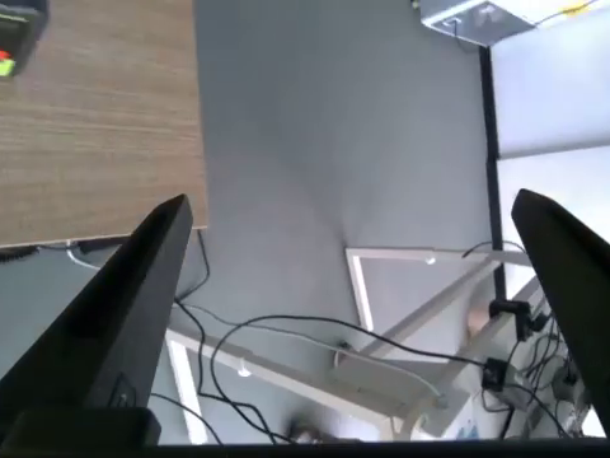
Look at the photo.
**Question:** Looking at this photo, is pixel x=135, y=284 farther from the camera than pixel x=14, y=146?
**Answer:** No

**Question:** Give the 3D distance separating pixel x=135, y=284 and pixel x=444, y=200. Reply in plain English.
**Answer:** Estimated: 210 cm.

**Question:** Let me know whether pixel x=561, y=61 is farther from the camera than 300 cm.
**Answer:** No

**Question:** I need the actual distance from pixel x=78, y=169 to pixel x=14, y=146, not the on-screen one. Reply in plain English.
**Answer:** It comes to 4 cm.

